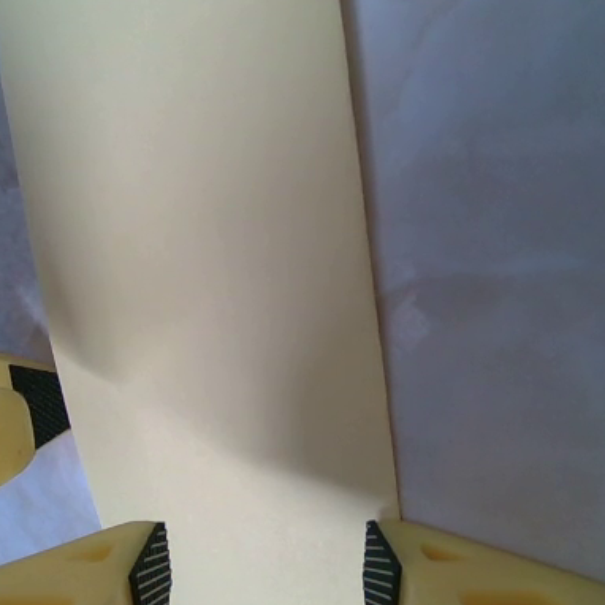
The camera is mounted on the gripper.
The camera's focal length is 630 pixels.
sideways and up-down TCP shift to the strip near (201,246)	Left: 0.011 meters, up: 0.037 meters
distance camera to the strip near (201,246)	0.105 meters
